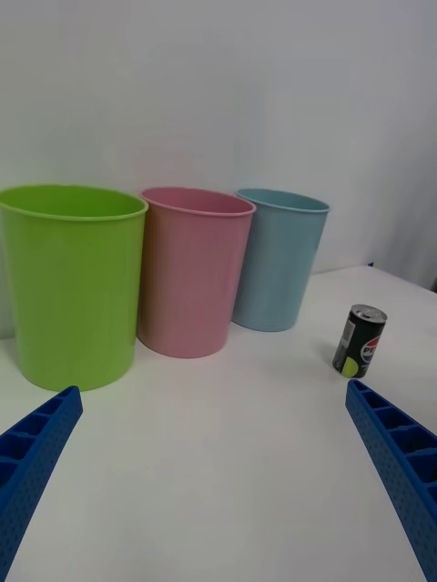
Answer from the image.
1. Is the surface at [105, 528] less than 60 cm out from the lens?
Yes.
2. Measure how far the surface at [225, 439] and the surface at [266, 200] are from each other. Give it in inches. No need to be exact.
18 in.
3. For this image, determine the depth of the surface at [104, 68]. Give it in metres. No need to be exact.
0.46 m.
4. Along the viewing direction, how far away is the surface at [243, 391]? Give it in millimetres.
481 mm.
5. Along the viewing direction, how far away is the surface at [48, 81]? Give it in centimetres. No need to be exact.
43 cm.
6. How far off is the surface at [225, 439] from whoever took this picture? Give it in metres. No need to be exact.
0.40 m.
